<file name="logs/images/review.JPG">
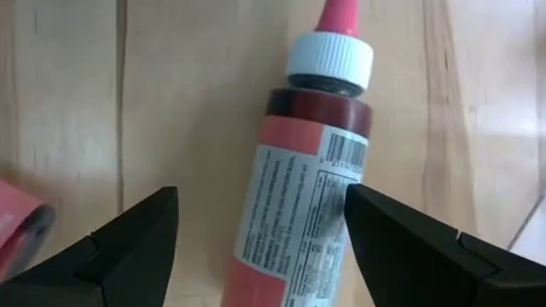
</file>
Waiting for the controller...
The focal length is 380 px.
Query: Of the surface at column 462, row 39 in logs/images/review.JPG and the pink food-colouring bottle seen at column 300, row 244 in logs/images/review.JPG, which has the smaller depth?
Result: the pink food-colouring bottle seen at column 300, row 244 in logs/images/review.JPG
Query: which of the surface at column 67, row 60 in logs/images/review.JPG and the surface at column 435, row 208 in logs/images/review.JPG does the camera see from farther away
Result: the surface at column 435, row 208 in logs/images/review.JPG
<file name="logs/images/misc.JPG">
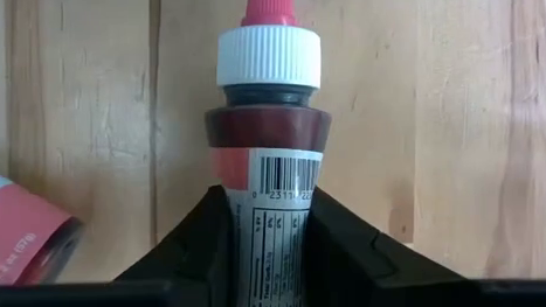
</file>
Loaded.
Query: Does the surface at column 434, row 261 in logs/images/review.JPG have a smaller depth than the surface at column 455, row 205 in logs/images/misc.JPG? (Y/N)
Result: Y
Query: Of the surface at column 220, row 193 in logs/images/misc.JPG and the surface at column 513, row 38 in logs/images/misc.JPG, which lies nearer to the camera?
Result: the surface at column 220, row 193 in logs/images/misc.JPG
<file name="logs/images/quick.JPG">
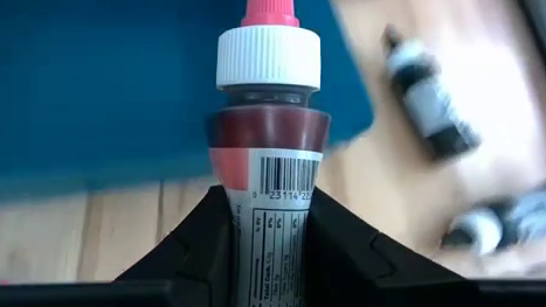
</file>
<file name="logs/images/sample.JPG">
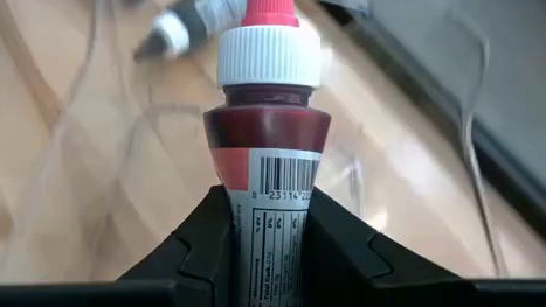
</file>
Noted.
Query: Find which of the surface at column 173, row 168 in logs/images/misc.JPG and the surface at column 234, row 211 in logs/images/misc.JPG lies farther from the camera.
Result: the surface at column 173, row 168 in logs/images/misc.JPG
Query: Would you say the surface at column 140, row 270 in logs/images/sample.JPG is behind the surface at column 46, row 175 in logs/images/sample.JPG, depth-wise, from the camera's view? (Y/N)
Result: N
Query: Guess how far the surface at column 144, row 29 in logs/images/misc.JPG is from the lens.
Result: 4.4 inches
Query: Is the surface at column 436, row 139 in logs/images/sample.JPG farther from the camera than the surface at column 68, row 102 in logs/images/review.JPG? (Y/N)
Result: Y
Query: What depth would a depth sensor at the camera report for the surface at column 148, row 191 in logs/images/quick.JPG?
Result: 9.2 inches
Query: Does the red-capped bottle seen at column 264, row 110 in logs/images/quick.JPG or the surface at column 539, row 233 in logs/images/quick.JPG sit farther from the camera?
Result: the surface at column 539, row 233 in logs/images/quick.JPG
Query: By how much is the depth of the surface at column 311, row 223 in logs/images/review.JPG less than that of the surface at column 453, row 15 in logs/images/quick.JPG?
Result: 11.2 inches
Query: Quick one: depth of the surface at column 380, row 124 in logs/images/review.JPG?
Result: 6.1 inches
